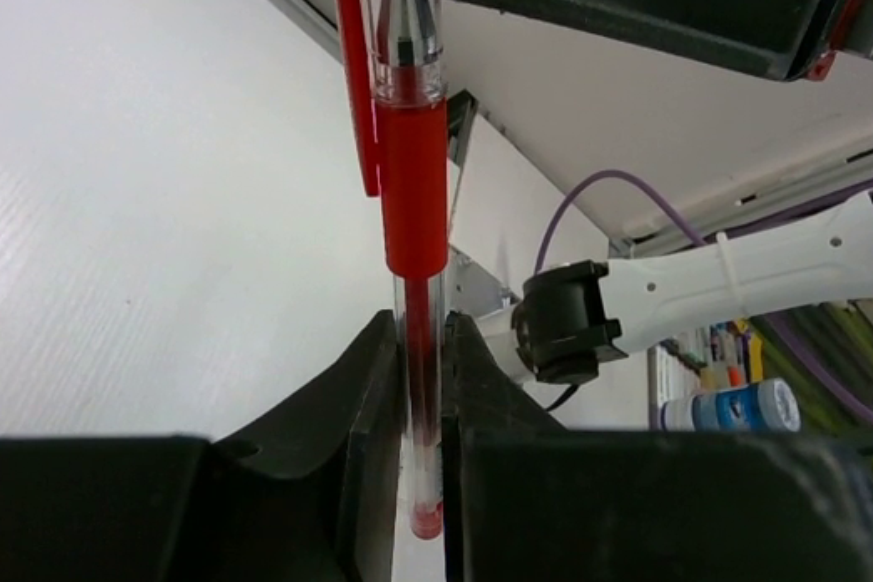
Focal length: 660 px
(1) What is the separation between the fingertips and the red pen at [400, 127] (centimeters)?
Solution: 6.8
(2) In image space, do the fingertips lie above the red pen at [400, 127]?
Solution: no
